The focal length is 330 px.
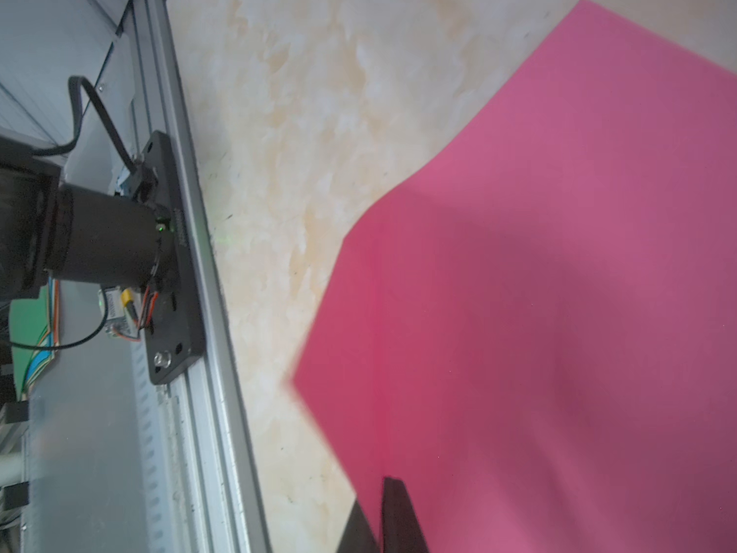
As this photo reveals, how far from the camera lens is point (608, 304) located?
10.0 centimetres

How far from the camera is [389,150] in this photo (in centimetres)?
16.0

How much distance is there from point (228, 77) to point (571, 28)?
0.23 metres

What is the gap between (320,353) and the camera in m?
0.17

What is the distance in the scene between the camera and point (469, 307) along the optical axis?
0.13m

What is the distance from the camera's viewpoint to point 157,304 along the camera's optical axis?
10.26 inches

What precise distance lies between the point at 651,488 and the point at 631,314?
1.83 inches

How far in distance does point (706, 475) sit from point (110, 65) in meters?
0.59

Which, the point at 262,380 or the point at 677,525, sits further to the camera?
the point at 262,380

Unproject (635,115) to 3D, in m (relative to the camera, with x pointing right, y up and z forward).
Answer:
(0.084, 0.047, 0.103)

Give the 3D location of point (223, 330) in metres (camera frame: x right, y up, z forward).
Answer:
(-0.101, -0.036, 0.234)

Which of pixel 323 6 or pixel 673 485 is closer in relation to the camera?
pixel 673 485

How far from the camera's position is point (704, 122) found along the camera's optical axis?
0.09m

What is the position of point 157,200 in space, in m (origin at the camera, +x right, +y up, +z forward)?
(-0.174, 0.057, 0.284)

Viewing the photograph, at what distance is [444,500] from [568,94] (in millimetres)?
147

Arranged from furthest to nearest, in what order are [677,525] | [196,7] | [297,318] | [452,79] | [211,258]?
[196,7] → [211,258] → [297,318] → [452,79] → [677,525]

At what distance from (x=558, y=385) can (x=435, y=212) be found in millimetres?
77

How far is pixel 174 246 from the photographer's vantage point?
254 mm

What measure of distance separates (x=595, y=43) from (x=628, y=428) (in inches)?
4.57

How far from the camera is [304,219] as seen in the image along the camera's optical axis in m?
0.19

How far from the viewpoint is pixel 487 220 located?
0.13 metres

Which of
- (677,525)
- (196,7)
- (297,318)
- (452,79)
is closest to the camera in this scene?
(677,525)
